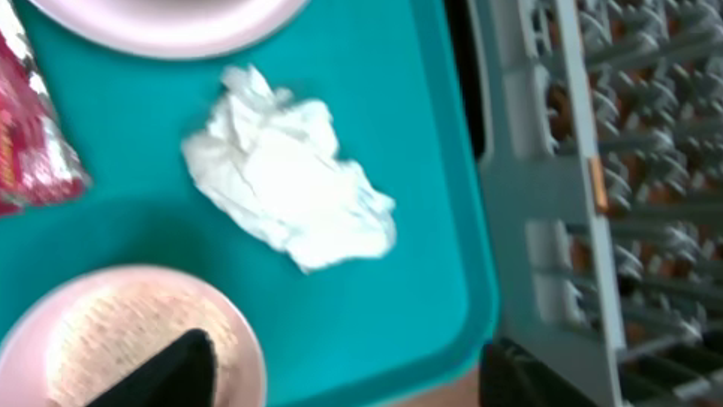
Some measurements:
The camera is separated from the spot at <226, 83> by 267 mm.
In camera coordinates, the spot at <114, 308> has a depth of 238 mm.
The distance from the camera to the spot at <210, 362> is 95 mm.
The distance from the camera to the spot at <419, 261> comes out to 320 mm.
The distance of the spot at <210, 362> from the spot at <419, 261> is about 234 mm.
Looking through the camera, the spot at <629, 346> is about 359 mm away.
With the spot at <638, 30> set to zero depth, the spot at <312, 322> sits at -49 mm.
